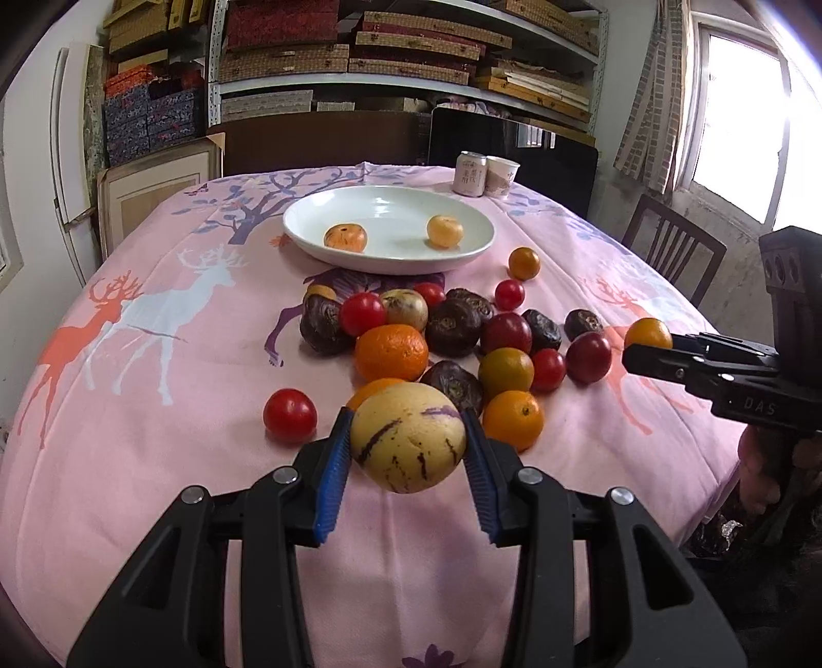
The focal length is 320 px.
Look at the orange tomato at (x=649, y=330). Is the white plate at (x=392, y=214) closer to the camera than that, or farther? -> farther
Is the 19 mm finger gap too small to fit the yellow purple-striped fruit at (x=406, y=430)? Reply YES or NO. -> YES
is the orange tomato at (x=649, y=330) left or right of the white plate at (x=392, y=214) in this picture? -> right
